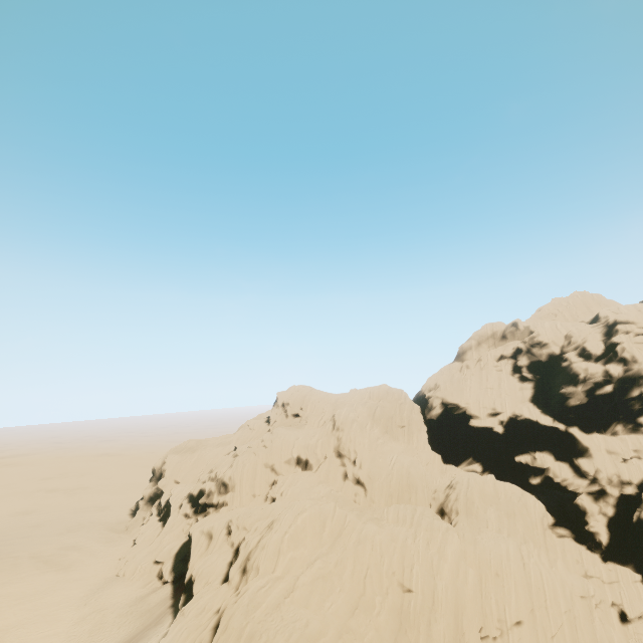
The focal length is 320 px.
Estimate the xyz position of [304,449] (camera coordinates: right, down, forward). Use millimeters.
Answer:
(-2580, 19934, 50031)

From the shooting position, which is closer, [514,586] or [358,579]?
[358,579]

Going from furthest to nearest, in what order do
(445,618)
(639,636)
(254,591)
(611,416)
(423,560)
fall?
(611,416) > (639,636) > (423,560) > (445,618) > (254,591)

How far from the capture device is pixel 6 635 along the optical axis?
32.6m

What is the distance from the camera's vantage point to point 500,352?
209 feet

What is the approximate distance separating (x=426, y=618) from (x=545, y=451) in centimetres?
3308

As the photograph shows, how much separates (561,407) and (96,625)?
66555 millimetres

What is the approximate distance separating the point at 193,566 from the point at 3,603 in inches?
846

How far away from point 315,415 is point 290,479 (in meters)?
14.6

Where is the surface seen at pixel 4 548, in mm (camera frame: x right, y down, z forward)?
(-52840, 37767, 53594)

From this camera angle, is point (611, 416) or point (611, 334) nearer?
point (611, 416)

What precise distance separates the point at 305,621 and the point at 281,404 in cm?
4274

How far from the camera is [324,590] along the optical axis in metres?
27.6

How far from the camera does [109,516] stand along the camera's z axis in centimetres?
7431

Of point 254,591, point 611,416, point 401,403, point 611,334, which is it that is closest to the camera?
point 254,591

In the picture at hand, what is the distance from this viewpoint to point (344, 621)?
25672mm

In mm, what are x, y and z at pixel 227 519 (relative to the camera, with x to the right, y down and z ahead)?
(-11797, 24919, 40375)

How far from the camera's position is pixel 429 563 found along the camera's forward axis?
106 feet

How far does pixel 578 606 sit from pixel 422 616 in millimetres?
21239

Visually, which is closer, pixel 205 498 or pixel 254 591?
pixel 254 591

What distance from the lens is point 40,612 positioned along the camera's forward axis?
36.5 m

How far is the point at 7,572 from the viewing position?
43125mm

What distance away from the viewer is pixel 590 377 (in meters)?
47.7
